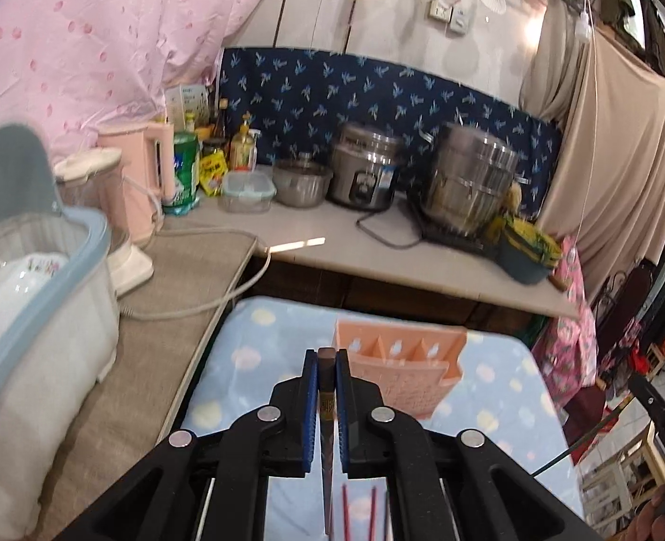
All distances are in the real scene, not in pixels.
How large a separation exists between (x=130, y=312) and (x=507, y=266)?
98.8 centimetres

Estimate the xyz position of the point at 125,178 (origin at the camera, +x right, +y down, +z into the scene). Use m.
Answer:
(-0.373, -0.171, 0.408)

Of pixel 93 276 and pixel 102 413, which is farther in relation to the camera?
pixel 102 413

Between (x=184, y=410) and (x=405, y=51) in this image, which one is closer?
(x=184, y=410)

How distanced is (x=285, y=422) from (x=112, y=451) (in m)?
0.309

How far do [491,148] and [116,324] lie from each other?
0.902 m

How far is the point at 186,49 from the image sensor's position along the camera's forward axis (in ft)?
2.073

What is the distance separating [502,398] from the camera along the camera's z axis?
17.62 inches

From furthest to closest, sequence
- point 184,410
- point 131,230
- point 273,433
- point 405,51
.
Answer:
point 405,51
point 131,230
point 184,410
point 273,433

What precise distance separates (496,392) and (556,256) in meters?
0.547

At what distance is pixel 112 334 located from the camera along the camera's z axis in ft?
0.851

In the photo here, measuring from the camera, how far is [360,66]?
2.854 feet

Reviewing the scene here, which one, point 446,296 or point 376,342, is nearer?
point 376,342

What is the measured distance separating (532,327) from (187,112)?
1471 mm

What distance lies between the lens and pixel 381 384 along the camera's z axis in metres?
0.330

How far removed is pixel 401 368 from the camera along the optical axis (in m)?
0.308

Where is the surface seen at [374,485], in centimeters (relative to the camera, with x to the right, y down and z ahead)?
(5.7, 28.0, 30.1)

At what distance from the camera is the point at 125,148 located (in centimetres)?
40.0

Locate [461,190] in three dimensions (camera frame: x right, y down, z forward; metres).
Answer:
(0.372, -0.231, 0.758)

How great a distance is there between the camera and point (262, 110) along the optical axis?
1006 millimetres

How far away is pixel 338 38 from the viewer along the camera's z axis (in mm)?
887

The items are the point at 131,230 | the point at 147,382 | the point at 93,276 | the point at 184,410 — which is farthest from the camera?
the point at 131,230

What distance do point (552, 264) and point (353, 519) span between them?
86.5 cm
